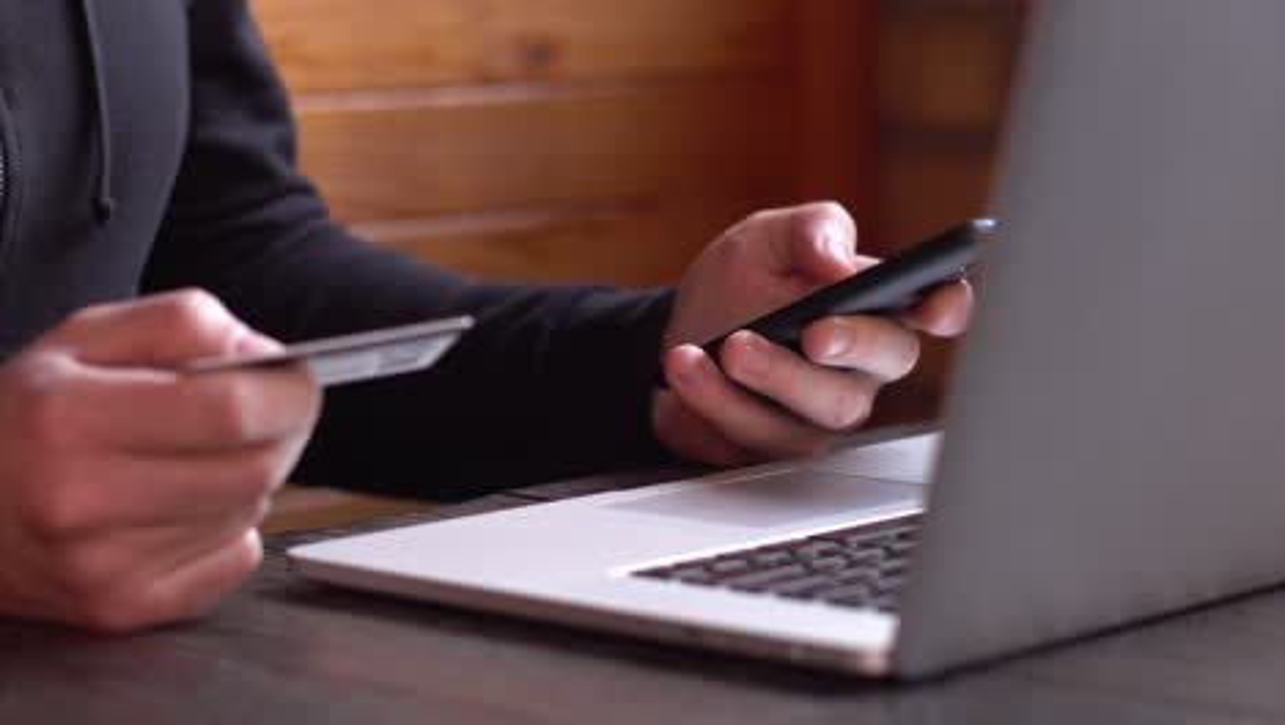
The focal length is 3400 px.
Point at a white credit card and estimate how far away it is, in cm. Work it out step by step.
Location: (355, 352)
Endpoints: (185, 372), (470, 325)
Apparent size = √((470 − 185)² + (372 − 325)²) = 289 px
Actual size ≈ 8.6 cm
Depth = focal length × actual size / apparent size = 3400 × 8.6 / 289 = 101.2 cm
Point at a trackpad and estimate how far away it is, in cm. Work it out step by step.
Location: (775, 498)
Endpoints: (613, 506), (921, 490)
Apparent size = √((921 − 613)² + (506 − 490)²) = 308 px
Actual size ≈ 11.1 cm
Depth = focal length × actual size / apparent size = 3400 × 11.1 / 308 = 122.5 cm
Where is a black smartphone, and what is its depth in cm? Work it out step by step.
Location: (874, 286)
Endpoints: (712, 355), (995, 226)
Apparent size = √((995 − 712)² + (355 − 226)²) = 311 px
Actual size ≈ 11.3 cm
Depth = focal length × actual size / apparent size = 3400 × 11.3 / 311 = 123.5 cm
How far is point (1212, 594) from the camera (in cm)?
108.5
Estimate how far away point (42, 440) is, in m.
1.06
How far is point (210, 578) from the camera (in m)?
1.09
